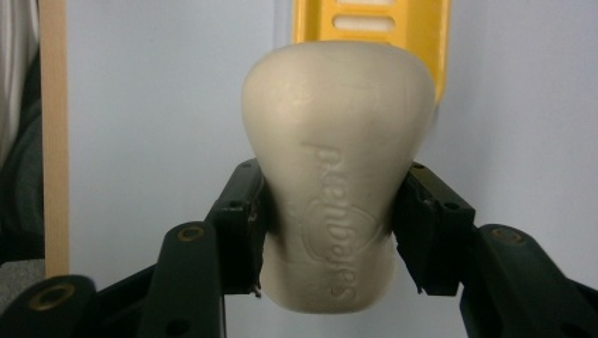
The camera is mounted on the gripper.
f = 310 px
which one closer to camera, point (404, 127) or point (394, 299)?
point (404, 127)

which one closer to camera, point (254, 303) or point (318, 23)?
point (318, 23)

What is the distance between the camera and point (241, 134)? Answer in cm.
22.0 cm

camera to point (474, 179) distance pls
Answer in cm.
22.7 cm

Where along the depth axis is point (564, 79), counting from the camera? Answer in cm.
22.2 cm

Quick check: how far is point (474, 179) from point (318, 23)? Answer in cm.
15.9 cm

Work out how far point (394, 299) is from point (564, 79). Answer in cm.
20.5 cm

